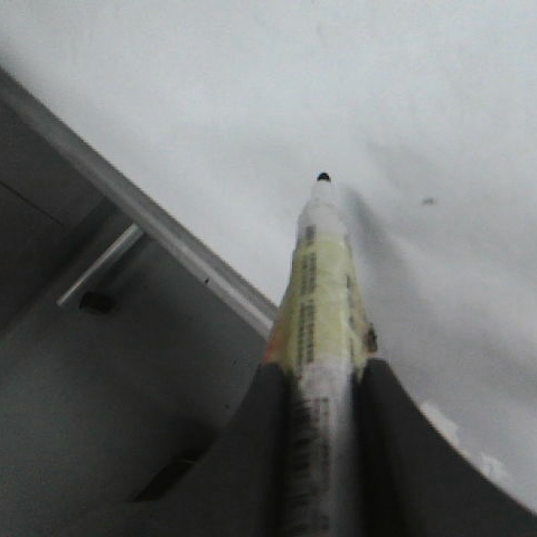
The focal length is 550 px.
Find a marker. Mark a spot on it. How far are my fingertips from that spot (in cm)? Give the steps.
Where the fingertips would meet: at (327, 405), depth ≈ 11.7 cm
Marker: at (318, 340), depth ≈ 11.8 cm
Ahead = object depth − fingertip depth = 11.8 − 11.7 = 0.1 cm
Right of the fingertips ≈ -0.2 cm
Down from the fingertips ≈ -1.4 cm
Straight-line distance = √(ahead² + right² + down²) = √(0.1² + (-0.2)² + (-1.4)²) = 1.4 cm
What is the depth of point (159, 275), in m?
1.224
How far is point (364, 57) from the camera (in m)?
0.187
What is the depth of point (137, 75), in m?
0.262
